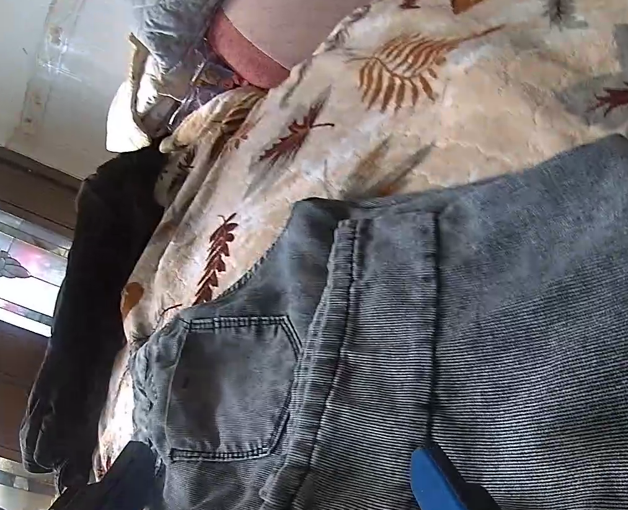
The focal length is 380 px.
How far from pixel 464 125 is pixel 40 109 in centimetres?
136.0

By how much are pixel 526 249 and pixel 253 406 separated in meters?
0.182

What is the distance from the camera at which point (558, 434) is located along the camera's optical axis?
10.2 cm

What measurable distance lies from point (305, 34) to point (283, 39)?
0.040 m

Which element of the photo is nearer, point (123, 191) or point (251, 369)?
point (251, 369)

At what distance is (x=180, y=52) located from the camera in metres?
0.631

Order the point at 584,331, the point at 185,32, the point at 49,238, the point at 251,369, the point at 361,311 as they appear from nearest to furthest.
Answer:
the point at 584,331
the point at 361,311
the point at 251,369
the point at 185,32
the point at 49,238

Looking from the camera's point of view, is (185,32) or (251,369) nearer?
(251,369)

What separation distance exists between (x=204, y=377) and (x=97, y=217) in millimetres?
538

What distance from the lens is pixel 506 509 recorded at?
0.326ft

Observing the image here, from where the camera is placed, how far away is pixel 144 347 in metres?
0.358

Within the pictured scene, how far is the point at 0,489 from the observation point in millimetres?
729

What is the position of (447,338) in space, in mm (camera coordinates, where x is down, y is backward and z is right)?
(35, -158, 59)

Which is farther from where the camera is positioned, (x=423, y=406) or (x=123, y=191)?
(x=123, y=191)

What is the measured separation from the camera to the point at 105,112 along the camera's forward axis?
106.9 centimetres

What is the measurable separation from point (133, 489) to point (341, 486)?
0.099 meters

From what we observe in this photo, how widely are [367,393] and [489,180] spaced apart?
0.131 meters

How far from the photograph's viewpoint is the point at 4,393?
31.88 inches

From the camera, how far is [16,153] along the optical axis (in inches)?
42.09

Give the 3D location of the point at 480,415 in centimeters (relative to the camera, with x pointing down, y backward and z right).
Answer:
(5.9, -13.0, 6.7)

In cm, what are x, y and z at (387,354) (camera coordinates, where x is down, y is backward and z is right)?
(4.6, -17.3, 3.5)

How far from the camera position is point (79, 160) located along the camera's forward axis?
122.8 centimetres

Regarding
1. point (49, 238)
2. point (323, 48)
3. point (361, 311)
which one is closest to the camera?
point (361, 311)
